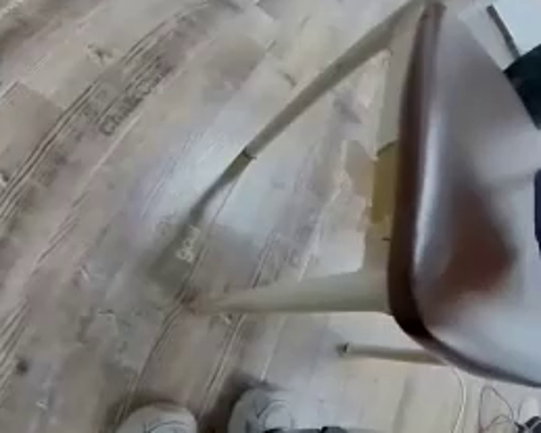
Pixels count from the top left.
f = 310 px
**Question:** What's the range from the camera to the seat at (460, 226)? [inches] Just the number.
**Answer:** 6.5

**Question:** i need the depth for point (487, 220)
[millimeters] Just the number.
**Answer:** 188

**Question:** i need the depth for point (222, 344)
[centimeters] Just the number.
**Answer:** 48.5

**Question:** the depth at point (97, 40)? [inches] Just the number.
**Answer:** 20.4

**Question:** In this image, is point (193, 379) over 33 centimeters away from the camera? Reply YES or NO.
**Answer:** YES.

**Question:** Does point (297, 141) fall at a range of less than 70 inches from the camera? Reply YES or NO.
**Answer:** YES.

